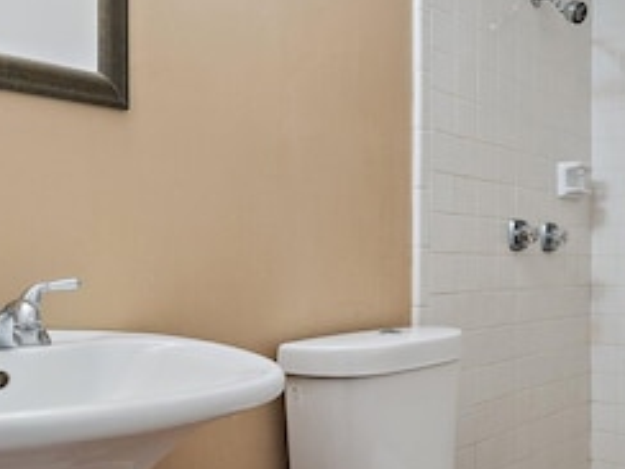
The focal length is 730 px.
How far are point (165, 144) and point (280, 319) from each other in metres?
0.40

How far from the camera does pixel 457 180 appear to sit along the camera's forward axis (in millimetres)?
1866

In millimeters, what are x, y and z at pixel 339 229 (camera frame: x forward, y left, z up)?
(1612, -70, 10)

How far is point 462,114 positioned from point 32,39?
105cm

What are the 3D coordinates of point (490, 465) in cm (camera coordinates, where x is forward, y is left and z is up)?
(191, -49, -63)

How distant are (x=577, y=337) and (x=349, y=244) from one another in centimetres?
106

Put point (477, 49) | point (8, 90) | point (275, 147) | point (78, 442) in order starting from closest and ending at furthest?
point (78, 442), point (8, 90), point (275, 147), point (477, 49)

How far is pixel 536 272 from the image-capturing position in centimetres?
210

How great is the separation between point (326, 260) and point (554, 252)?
0.91m

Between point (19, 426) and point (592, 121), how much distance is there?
2151 mm

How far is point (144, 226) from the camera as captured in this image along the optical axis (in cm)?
132

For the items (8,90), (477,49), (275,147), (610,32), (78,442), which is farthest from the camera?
(610,32)

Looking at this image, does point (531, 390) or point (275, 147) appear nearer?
point (275, 147)

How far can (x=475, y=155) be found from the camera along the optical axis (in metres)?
1.92

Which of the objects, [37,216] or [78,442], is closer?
[78,442]

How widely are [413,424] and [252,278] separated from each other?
0.43 metres

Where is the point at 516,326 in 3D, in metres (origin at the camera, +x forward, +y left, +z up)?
(2.02, -0.59, -0.27)

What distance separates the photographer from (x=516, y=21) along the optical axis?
2071 mm

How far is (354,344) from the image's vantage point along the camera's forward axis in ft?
4.61

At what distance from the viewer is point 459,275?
6.10ft

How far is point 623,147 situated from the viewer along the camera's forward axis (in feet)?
7.51

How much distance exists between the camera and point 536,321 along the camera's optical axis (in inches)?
82.7

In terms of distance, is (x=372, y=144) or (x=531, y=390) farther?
(x=531, y=390)
